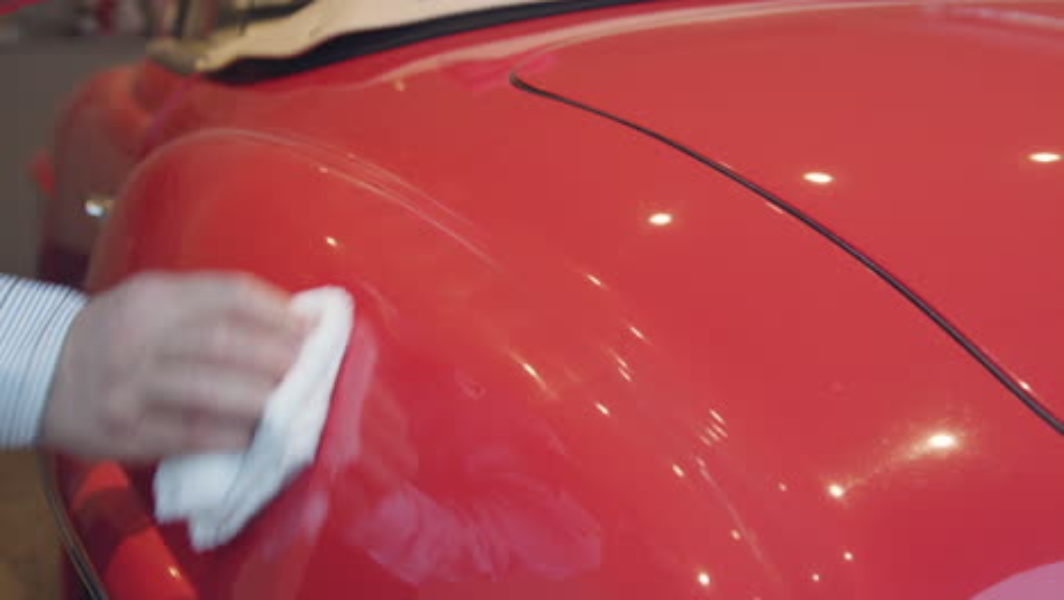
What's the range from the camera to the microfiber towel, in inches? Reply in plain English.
The microfiber towel lies at roughly 33.6 inches from the camera.

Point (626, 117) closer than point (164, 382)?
no

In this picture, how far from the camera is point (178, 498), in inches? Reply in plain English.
Point (178, 498) appears at a camera distance of 34.7 inches.

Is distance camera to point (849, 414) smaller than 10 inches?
no

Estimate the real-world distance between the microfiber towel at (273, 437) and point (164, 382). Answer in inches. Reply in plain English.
The microfiber towel at (273, 437) and point (164, 382) sit about 2.6 inches from each other.

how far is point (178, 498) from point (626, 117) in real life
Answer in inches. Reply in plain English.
The 3D distance between point (626, 117) and point (178, 498) comes to 14.2 inches.

